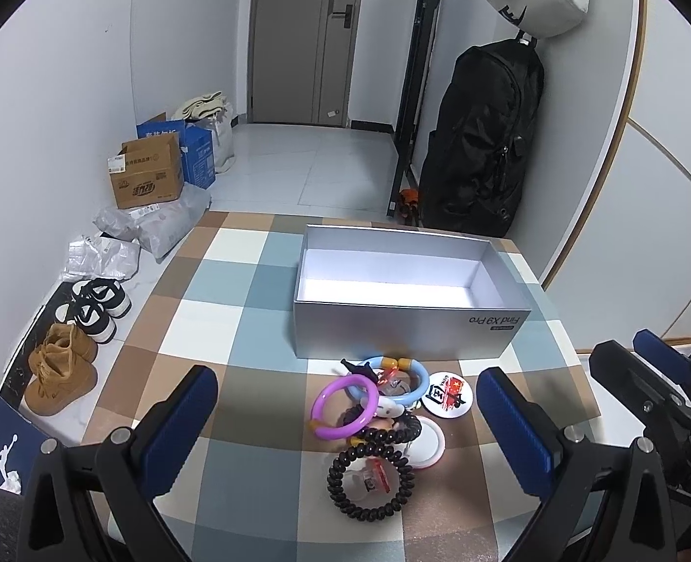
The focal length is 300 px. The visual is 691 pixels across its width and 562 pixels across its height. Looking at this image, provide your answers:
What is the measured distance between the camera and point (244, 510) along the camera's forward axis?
137mm

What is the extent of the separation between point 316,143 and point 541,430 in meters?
2.13

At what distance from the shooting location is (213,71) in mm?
1531

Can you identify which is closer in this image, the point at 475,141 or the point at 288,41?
the point at 475,141

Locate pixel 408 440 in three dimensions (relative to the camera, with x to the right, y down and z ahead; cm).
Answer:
(3.7, 9.4, 15.9)

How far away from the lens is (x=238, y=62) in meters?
1.85

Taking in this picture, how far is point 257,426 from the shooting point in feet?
0.60

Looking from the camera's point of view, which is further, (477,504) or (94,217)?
(94,217)

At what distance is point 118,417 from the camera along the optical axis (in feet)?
0.53

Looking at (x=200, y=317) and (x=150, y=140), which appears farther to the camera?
(x=150, y=140)

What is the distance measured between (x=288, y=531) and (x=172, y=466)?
0.388 ft

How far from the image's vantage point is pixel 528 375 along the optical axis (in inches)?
9.11

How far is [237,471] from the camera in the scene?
0.513 ft

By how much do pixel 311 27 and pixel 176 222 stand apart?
1.93 metres

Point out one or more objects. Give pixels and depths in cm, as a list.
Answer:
- shiny pale tiled floor (307, 156): 170.9 cm
- black backpack (484, 136): 43.9 cm
- grey door (307, 38): 178.0 cm

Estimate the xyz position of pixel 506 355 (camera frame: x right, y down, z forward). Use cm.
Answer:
(15.0, 6.8, 24.9)

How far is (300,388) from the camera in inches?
8.32

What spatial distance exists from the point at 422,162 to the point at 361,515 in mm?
1389
